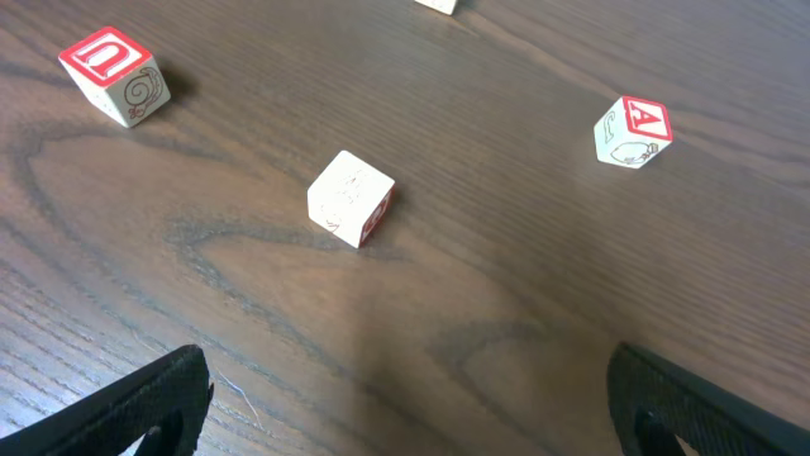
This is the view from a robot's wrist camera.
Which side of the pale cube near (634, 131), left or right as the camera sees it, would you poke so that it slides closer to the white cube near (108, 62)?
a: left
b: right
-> b: right
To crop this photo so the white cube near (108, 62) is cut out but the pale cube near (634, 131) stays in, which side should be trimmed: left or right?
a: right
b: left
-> b: left
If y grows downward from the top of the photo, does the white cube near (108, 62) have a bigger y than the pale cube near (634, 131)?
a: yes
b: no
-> b: no
